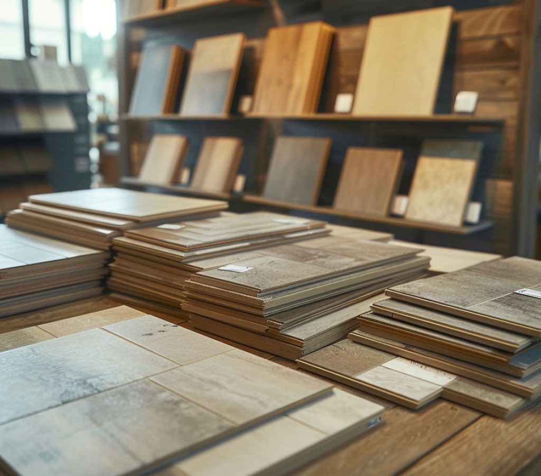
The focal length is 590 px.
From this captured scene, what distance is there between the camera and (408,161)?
3277 millimetres

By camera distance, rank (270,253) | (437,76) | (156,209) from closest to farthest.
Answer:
(270,253), (156,209), (437,76)

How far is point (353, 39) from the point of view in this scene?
346 cm

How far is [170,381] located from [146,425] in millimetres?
158

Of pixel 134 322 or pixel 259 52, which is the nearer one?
pixel 134 322

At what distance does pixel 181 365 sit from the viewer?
110cm

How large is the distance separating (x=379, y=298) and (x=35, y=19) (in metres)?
6.40

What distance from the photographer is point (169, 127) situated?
4.79 m

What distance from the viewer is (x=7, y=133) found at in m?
5.15

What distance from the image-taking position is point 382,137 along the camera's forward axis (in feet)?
11.1

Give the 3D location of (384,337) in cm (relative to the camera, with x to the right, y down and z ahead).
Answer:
(25, 22, 128)

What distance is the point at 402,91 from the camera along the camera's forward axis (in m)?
3.03

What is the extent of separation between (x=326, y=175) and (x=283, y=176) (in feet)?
0.86

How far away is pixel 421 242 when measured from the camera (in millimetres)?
3275

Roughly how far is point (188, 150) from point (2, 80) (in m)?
1.95

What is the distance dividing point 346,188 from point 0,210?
11.0 ft

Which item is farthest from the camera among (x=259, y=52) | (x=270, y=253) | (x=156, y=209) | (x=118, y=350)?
(x=259, y=52)

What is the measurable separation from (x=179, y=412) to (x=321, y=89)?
3000 mm

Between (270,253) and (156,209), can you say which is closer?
(270,253)

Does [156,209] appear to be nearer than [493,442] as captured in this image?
No

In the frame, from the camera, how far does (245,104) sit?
3924mm

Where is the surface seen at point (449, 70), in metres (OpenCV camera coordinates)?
(0.93, -0.87, 3.04)

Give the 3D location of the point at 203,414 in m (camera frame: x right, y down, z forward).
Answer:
(-0.10, 0.27, 0.91)
